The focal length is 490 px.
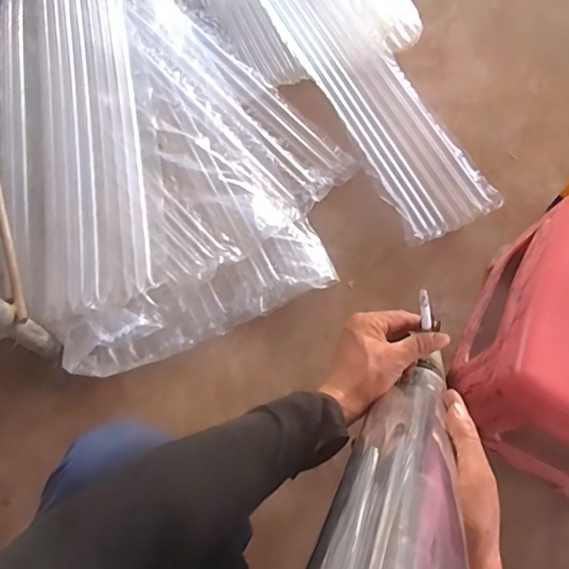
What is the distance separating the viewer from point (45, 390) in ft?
2.54

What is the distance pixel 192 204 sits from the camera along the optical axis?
0.86 meters

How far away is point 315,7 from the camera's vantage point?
1.02 m

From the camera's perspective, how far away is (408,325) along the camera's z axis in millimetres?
476

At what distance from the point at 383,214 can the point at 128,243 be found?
1.448ft

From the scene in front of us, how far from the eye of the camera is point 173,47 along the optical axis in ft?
3.36

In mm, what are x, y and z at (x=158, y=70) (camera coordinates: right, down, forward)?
(-248, -426, 957)

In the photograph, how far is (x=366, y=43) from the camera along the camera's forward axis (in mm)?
981

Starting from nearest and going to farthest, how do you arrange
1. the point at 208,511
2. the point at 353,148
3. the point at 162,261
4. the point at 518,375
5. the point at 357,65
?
1. the point at 208,511
2. the point at 518,375
3. the point at 162,261
4. the point at 353,148
5. the point at 357,65

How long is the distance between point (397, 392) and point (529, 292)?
0.24m

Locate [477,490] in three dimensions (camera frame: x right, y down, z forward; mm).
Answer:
(135, 142, 344)

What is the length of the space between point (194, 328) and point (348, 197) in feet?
1.18

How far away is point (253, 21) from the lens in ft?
3.40

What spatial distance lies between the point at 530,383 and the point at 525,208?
475 mm

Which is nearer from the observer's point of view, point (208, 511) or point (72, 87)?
point (208, 511)

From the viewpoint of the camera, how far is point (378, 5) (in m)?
1.00

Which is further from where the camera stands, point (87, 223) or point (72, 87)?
point (72, 87)

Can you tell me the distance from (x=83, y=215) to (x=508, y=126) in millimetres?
828

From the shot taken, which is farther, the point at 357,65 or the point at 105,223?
the point at 357,65

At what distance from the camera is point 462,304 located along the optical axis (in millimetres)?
806

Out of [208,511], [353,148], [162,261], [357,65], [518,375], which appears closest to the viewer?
[208,511]

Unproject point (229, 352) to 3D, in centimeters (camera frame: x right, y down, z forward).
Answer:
(-8.6, 10.7, 79.7)
